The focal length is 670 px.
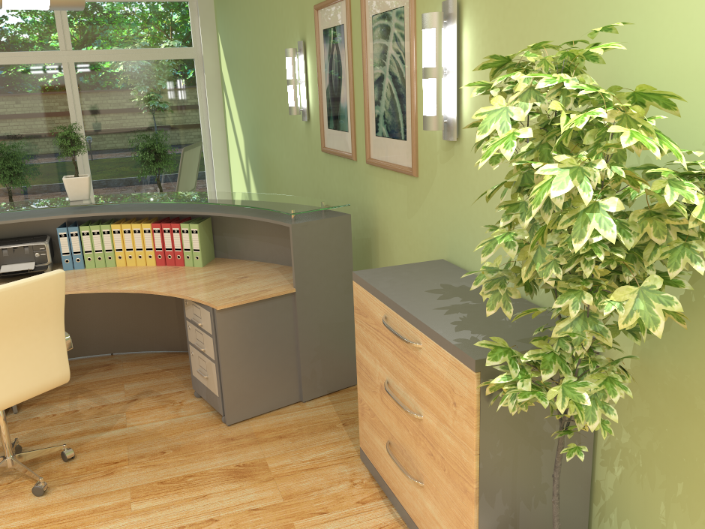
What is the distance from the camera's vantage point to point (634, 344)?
80.9 inches

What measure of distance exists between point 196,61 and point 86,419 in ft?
19.8

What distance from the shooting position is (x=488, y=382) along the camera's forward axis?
6.29 feet

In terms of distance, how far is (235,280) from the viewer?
3.94 meters

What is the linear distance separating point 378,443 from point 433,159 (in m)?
1.35

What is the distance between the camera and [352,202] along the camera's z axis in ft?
14.4

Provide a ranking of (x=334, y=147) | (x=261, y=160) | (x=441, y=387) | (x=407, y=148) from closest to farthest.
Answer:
(x=441, y=387) → (x=407, y=148) → (x=334, y=147) → (x=261, y=160)

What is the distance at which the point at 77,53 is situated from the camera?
26.9ft

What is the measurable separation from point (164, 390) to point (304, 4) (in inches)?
113

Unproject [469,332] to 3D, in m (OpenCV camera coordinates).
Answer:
(0.40, 0.23, 2.26)

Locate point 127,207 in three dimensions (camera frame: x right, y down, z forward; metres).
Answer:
(-1.49, -0.38, 4.39)

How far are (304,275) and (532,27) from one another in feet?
6.19

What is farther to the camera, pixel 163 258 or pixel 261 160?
pixel 261 160

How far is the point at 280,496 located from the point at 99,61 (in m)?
7.00

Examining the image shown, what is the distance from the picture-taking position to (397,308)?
2.58m

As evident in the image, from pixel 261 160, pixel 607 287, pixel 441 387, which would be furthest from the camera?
pixel 261 160

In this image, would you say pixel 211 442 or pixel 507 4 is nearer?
pixel 507 4

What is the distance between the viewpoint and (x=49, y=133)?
328 inches

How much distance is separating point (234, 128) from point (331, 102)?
3990 millimetres

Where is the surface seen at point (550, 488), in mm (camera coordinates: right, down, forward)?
(675, 761, 2261)

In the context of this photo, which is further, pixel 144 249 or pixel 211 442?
pixel 144 249

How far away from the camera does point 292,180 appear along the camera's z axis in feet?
19.1

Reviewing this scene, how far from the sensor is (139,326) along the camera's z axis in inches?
186
